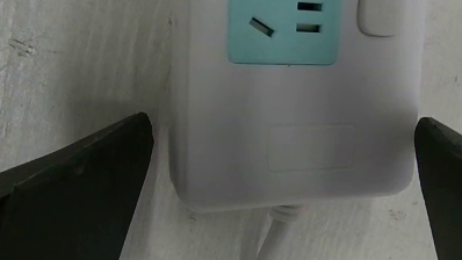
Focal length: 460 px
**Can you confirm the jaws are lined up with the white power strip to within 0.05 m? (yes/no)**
yes

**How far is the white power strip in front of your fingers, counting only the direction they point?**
~0.016 m

